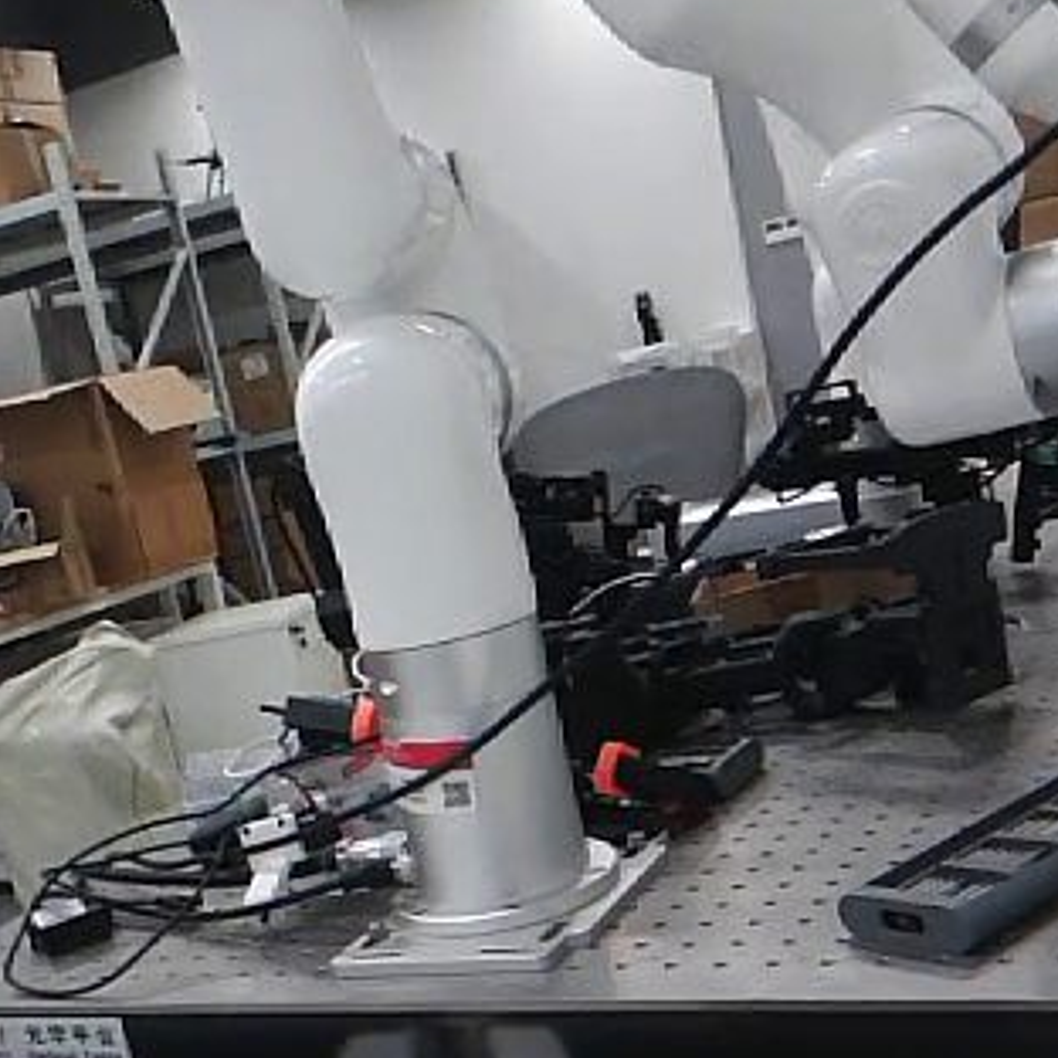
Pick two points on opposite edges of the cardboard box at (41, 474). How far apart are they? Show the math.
Real size ~ 53.8 cm
Edges: (23, 397), (71, 602)
Size in the image = sqrt((71 - 23)**2 + (602 - 397)**2) = 211 px
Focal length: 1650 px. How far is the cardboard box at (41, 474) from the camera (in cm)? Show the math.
Depth = focal length * real size / size in the image = 1650 * 53.8 / 211 = 420.7 cm
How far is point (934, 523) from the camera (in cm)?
113.3
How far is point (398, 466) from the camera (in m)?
0.82
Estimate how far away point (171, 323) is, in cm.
533.5
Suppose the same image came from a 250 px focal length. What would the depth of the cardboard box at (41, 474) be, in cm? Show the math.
Depth = focal length * real size / size in the image = 250 * 53.8 / 211 = 63.7 cm
